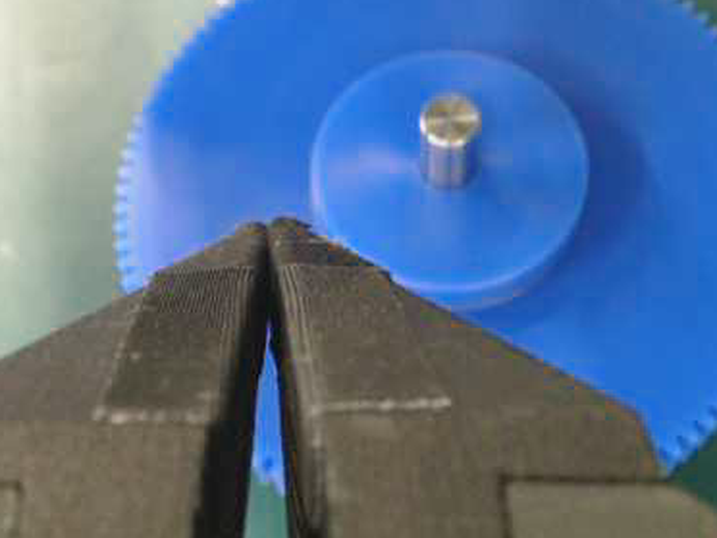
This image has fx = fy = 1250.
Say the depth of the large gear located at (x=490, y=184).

10.5 in

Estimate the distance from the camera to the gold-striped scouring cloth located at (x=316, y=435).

gold-striped scouring cloth not visible

